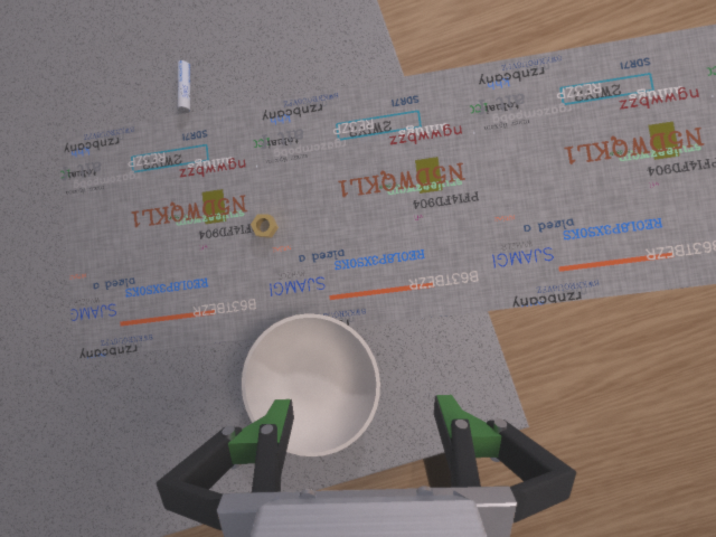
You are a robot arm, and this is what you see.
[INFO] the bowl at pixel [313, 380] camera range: 28.7 cm
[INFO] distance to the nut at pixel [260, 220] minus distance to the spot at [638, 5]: -80.6 cm
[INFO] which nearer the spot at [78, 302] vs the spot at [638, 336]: the spot at [78, 302]
